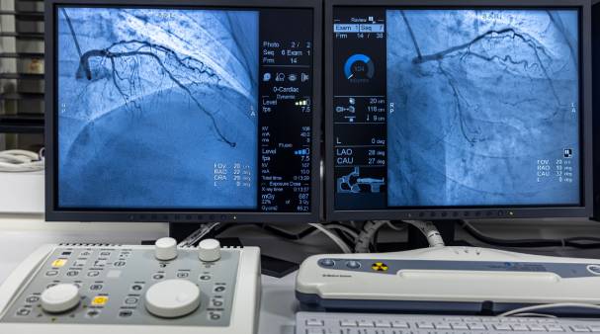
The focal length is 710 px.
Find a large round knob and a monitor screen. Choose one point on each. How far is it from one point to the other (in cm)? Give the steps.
Large round knob: at (172, 298), depth ≈ 82.9 cm
Monitor screen: at (183, 109), depth ≈ 103.3 cm
Offset in the image plane ≈ 23.9 cm
Depth offset = 103.3 − 82.9 = 20.4 cm
Total distance = √(offset in the image plane² + depth offset²) = √(23.9² + 20.4²) = 31.4 cm
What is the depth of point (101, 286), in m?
0.867
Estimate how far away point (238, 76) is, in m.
1.038
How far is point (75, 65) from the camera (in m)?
1.027
